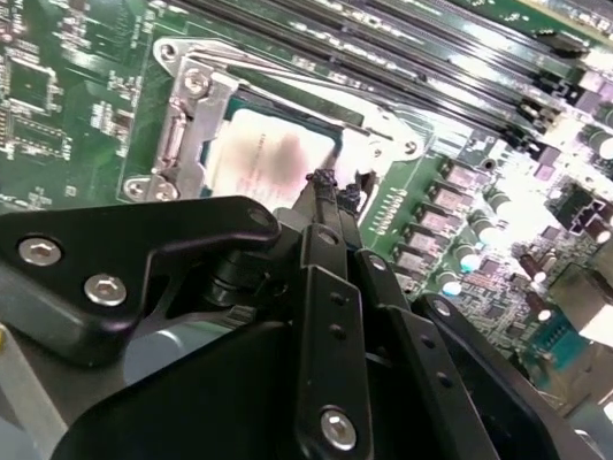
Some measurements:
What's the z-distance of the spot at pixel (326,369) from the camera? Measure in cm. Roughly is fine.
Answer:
7 centimetres
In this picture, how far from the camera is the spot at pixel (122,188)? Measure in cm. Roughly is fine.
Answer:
18 centimetres
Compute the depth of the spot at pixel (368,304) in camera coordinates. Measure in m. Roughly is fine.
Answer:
0.11 metres
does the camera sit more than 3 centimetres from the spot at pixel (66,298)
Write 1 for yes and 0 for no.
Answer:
1
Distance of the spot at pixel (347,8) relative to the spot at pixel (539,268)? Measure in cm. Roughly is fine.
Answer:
13 centimetres
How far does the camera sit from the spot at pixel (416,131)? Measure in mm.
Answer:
171 millimetres
